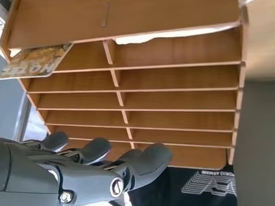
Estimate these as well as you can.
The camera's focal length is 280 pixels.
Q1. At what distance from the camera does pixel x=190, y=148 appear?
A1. Looking through the camera, pixel x=190, y=148 is about 31.6 cm away.

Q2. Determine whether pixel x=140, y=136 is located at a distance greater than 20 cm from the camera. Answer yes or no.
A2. Yes.

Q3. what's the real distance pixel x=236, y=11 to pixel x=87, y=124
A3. Taking depth into account, pixel x=236, y=11 and pixel x=87, y=124 are 18.3 cm apart.

